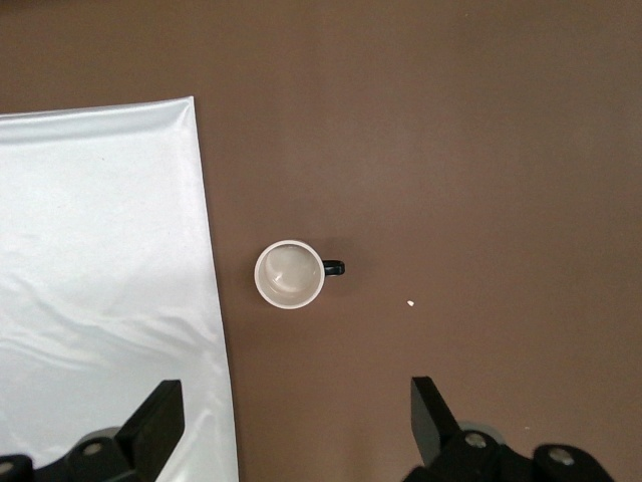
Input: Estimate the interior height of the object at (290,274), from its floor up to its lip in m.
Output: 0.087
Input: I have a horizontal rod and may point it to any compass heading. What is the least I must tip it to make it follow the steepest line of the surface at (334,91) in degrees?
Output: 0
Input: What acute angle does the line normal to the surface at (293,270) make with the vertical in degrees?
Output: 2
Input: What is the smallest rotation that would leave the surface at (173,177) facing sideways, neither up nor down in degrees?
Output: 89
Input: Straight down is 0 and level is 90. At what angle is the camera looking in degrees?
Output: 5
